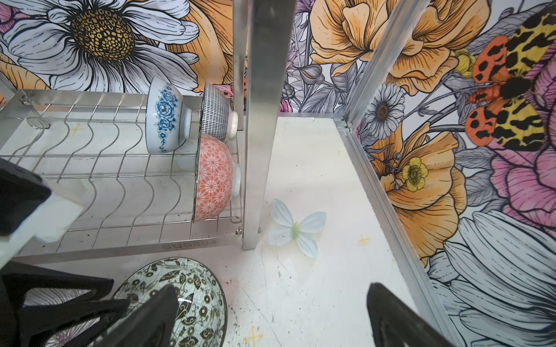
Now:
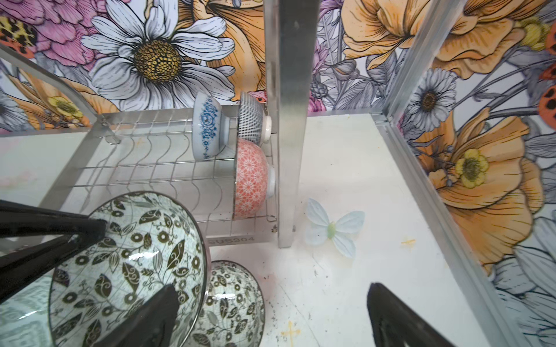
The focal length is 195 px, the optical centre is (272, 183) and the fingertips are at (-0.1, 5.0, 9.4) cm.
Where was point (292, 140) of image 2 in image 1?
[261, 139]
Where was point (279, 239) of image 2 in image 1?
[244, 241]
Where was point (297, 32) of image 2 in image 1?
[272, 20]
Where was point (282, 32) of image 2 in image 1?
[256, 17]
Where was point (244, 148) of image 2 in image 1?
[208, 144]
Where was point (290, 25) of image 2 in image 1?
[264, 10]
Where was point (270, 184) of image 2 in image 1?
[236, 183]
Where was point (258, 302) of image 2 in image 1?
[220, 307]
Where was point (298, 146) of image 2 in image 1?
[268, 145]
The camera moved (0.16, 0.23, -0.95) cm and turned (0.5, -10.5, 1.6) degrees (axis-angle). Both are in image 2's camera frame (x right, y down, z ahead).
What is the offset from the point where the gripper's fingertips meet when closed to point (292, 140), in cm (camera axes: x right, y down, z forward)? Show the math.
Match in image 1: (261, 139)
Lens distortion: small
With the camera's turn undone = (261, 139) rotated by (-0.5, 10.5, -1.6) degrees = (296, 140)
Disparity in x = 296 - 292 = 4 px, too small to triangulate
Depth by eye ~ 14.8 cm
Right of the camera ~ 1.5 cm
Down from the camera ~ -3.1 cm
Offset = (right, down, depth) - fingertips = (1.5, -3.1, 14.8) - (-0.1, 5.0, 9.4) = (1.6, -8.1, 5.4) cm
Would the fingertips close on that exact spot? no
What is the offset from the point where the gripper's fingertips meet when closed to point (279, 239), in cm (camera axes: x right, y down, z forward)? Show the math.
Match in image 1: (244, 241)
Lens distortion: small
With the camera's turn undone = (244, 241) rotated by (-0.5, 10.5, -1.6) degrees = (282, 243)
Disparity in y = 243 - 239 = 4 px, too small to triangulate
Depth by eye ~ 28.9 cm
Right of the camera ~ 1.1 cm
Down from the camera ~ 7.7 cm
Offset = (right, down, depth) - fingertips = (1.1, 7.7, 28.9) - (-0.1, 5.0, 9.4) = (1.2, 2.7, 19.5) cm
Would the fingertips close on that exact spot? no
